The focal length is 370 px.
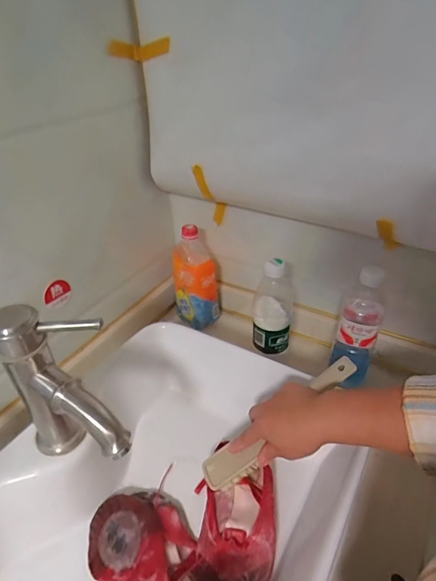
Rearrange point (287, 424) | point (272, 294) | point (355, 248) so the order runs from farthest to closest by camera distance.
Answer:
point (272, 294)
point (355, 248)
point (287, 424)

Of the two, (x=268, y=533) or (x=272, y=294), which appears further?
(x=272, y=294)

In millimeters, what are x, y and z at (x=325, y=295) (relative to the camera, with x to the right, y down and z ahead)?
(202, 9, 699)

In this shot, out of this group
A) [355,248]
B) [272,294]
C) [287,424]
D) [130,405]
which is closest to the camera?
[287,424]

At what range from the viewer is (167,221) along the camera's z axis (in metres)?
0.78

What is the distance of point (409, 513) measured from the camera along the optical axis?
0.47m

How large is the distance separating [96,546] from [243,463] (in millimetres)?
196

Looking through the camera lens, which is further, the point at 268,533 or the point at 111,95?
the point at 111,95

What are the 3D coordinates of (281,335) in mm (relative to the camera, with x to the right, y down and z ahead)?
(106, 75, 617)

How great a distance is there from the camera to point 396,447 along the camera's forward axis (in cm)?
36.1

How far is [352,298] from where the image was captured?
614mm

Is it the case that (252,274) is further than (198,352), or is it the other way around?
(252,274)

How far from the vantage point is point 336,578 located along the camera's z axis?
0.43 m

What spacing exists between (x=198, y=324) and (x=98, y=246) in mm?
254

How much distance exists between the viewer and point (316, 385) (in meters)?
0.45

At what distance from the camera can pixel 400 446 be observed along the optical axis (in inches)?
14.17

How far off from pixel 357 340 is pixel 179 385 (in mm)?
292

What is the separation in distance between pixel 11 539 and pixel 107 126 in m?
0.58

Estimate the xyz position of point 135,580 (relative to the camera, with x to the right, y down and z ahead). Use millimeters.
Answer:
(-90, 315, 404)

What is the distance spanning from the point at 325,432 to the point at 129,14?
0.64m

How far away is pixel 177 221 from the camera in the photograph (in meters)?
0.78

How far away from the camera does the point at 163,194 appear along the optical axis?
74.7 cm

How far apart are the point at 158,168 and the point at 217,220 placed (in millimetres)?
153
